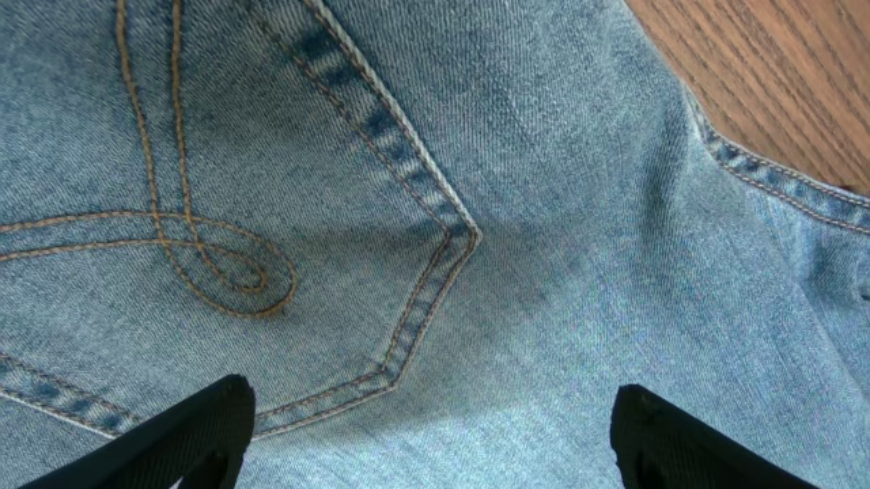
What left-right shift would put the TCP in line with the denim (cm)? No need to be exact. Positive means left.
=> +1
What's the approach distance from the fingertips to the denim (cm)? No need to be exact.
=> 5
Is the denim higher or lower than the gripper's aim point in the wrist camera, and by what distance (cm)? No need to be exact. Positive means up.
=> +3
